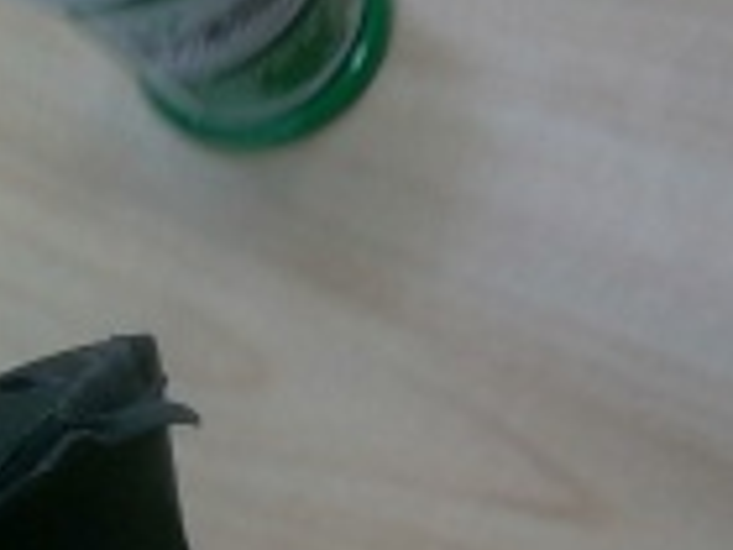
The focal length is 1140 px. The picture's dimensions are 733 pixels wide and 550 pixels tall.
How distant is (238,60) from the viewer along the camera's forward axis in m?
0.150

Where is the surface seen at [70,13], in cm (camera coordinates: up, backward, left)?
(2.9, -13.6, 3.1)

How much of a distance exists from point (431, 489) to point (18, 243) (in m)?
0.073

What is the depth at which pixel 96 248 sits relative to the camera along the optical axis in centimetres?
17.6

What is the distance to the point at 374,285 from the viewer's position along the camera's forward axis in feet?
0.522

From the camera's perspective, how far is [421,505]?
14.8 centimetres

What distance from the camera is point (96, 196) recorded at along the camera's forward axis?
17.8cm

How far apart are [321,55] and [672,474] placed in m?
0.073

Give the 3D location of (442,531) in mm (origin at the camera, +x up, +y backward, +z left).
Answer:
(-33, -146, -10)

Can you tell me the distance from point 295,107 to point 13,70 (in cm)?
5.0

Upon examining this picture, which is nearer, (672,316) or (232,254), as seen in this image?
(672,316)

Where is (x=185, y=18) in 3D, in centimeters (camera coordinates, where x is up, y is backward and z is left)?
(2.9, -13.9, 2.0)

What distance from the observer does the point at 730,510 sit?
0.134 metres

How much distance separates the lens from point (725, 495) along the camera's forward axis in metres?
0.134

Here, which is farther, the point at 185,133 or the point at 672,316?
the point at 185,133

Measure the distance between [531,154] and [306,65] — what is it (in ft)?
0.105

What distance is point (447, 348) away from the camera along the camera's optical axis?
0.153 metres

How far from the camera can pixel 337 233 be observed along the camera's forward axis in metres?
0.163

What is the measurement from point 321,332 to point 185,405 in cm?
2.1
